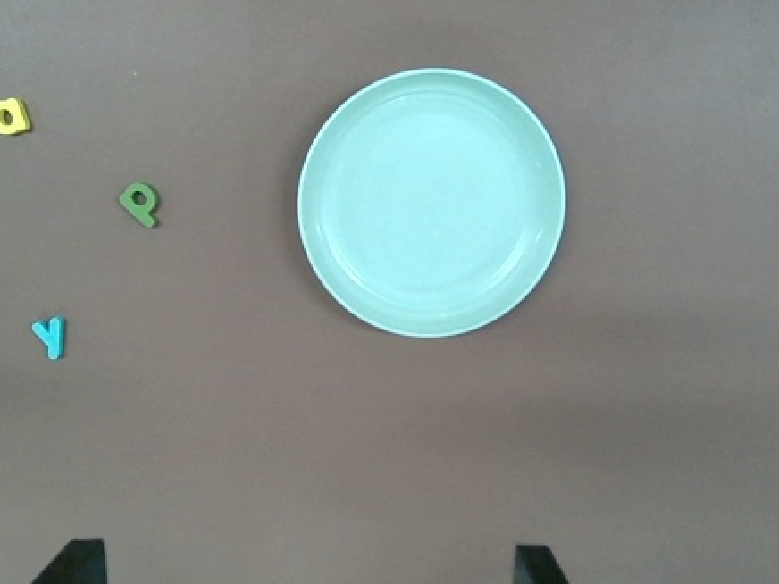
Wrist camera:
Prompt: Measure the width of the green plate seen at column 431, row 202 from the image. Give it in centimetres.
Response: Around 19.9 cm, I'd say.

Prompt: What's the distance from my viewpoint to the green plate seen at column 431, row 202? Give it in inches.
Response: Its depth is about 20.9 in.

